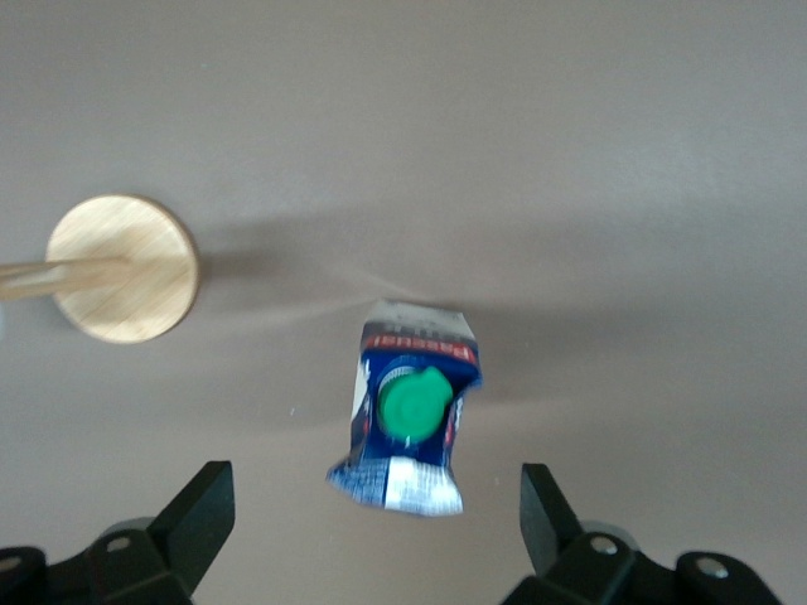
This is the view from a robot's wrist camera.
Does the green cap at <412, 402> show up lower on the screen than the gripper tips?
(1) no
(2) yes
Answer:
(1)
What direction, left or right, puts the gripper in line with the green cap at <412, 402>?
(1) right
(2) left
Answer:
(1)
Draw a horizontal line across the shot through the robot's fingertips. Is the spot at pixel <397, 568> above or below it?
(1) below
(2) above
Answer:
(1)
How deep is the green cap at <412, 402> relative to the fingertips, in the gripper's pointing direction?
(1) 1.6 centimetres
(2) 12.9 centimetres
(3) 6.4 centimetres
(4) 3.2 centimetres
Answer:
(3)
